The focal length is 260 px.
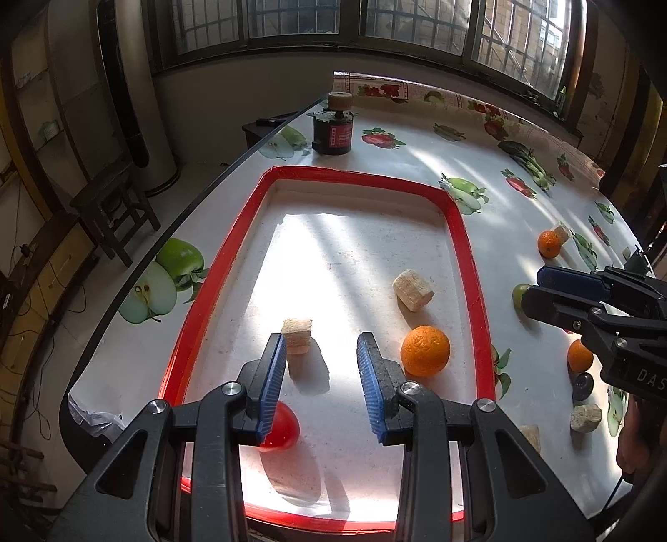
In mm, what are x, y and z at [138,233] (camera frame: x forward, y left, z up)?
(1313, 1152, 252)

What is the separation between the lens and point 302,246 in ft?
0.763

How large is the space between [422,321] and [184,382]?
0.180m

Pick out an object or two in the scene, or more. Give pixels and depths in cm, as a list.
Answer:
- red tomato [284,430]: 12.1 cm

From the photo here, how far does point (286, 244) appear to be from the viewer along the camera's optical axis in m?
0.234

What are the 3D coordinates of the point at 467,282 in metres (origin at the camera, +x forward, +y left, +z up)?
(0.195, -0.126, -0.008)

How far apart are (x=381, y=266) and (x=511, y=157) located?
0.495 metres

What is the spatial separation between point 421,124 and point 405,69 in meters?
0.847

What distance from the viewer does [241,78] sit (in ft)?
3.814

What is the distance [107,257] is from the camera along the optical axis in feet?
3.922

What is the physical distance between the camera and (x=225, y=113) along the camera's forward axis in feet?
4.491

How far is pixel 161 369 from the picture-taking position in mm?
156

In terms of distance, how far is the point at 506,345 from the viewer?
176 millimetres

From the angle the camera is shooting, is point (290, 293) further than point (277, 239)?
No

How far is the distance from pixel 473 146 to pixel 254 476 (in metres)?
0.616

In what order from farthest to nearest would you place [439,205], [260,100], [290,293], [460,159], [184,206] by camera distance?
[184,206] → [260,100] → [460,159] → [439,205] → [290,293]

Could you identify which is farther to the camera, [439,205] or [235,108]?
[235,108]

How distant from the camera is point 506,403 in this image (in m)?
0.146
